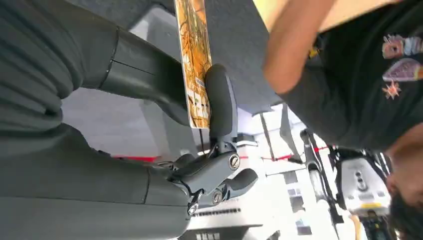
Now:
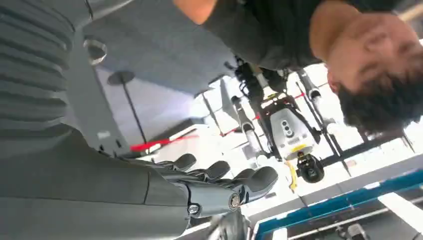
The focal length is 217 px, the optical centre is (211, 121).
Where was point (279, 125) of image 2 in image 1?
[351, 175]
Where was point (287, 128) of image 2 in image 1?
[360, 180]
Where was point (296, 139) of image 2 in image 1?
[369, 195]
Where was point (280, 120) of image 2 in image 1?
[353, 170]
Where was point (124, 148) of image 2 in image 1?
hidden
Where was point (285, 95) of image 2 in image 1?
hidden
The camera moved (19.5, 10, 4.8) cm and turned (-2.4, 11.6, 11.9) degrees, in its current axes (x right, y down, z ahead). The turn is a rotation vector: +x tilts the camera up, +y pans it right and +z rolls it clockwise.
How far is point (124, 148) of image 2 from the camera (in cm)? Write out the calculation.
In image 1: hidden, so can't triangulate
Estimated depth ≈ 112.2 cm
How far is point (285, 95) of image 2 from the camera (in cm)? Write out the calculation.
In image 1: hidden, so can't triangulate
Estimated depth ≈ 173.5 cm
